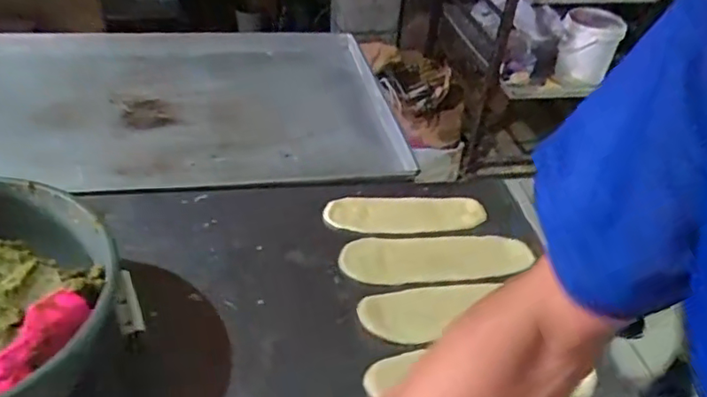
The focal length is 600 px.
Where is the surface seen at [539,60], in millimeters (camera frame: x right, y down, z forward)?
(670, -495, 2140)

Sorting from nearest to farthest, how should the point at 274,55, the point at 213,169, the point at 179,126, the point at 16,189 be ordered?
the point at 16,189 < the point at 213,169 < the point at 179,126 < the point at 274,55

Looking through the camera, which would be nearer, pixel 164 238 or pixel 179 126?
pixel 164 238

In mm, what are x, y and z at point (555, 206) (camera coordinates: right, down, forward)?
(108, 4, 317)

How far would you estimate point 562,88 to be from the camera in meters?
2.057

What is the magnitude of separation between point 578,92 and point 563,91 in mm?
59

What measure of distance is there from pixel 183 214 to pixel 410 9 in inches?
82.22

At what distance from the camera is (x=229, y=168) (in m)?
0.798

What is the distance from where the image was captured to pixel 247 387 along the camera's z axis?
0.519 metres

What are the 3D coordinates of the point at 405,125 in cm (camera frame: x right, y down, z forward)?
(18.3, -25.8, 209.9)

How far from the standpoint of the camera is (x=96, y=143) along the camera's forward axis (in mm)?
802

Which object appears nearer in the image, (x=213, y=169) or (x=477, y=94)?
(x=213, y=169)

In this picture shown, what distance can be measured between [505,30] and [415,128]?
0.454 m

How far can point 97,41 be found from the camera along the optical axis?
1.032m

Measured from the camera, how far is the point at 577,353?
34.3cm

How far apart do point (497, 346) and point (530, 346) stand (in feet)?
0.060

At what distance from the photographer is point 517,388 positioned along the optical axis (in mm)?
338

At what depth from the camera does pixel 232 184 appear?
73.6 cm

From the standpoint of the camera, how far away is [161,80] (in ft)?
3.373

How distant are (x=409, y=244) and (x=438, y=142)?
1.550 metres

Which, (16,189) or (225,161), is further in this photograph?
(225,161)

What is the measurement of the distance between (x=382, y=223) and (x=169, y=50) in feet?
1.914

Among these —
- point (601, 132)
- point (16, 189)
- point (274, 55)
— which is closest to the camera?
point (601, 132)
